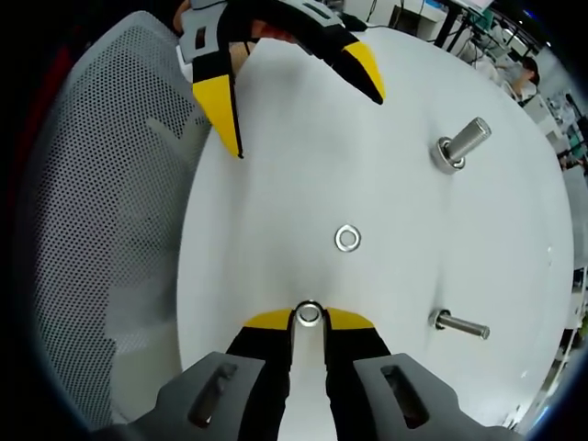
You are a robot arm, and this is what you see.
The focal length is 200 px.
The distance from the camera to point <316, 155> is 15.0 centimetres.
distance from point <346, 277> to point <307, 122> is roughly 13.3 centimetres
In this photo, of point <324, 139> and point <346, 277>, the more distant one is point <324, 139>.
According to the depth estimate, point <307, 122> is 15.7 centimetres from the camera.
